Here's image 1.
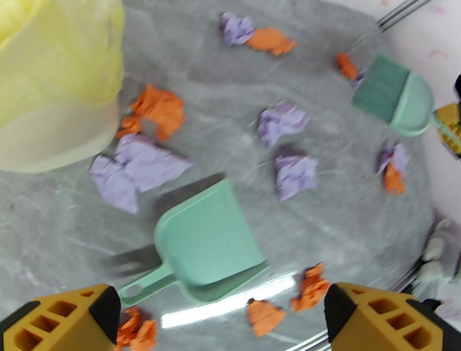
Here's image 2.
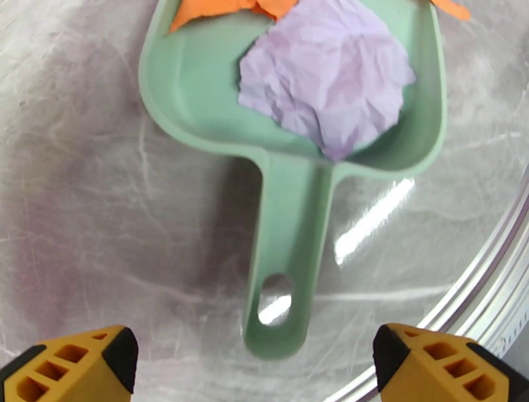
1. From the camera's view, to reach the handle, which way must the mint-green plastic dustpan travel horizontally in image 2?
right
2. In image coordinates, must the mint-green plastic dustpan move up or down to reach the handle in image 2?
down
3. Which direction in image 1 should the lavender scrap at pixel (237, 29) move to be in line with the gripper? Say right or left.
left
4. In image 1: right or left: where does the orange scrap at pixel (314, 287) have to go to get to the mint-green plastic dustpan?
left
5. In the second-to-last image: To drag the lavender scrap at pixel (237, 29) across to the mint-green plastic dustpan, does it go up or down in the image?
down
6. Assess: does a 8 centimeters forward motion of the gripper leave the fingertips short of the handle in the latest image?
no
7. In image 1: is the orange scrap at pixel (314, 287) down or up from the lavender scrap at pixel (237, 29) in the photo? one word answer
down
